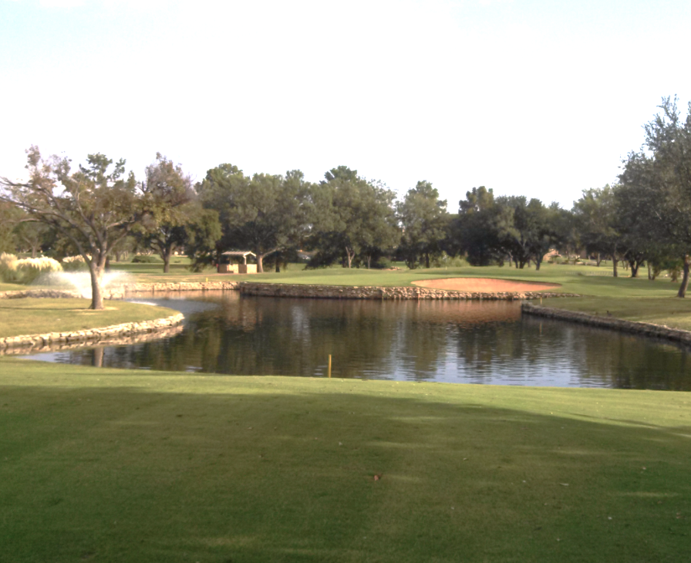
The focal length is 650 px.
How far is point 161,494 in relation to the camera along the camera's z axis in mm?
5793

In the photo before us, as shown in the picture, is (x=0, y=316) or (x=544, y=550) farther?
(x=0, y=316)

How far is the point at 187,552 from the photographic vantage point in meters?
4.77

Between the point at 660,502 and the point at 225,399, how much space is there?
6360 mm

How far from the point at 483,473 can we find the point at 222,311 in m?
38.9

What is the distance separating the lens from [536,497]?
19.3 feet

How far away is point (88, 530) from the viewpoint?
16.6 feet

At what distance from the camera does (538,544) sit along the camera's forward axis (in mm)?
4980

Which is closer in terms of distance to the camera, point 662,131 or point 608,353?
point 608,353

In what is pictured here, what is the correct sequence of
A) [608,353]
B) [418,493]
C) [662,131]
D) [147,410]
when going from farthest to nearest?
[662,131] > [608,353] > [147,410] > [418,493]

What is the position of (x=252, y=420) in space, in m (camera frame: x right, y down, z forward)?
(-1.21, 1.81, 8.51)

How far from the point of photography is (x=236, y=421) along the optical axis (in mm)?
8469

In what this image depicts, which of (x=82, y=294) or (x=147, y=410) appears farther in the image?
(x=82, y=294)

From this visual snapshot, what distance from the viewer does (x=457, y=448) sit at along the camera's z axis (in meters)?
7.30

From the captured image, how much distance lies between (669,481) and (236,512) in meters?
4.17

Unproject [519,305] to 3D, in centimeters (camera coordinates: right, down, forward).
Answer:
(1394, 189, 5250)

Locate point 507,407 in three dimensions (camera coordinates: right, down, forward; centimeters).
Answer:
(256, 200, 1038)

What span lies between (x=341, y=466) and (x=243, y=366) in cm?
1715

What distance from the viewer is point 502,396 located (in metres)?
12.5

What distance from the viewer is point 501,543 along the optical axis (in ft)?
16.3

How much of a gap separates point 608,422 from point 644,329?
1089 inches

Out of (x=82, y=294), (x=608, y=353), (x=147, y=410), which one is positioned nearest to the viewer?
(x=147, y=410)

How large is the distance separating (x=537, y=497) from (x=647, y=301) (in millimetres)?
42550
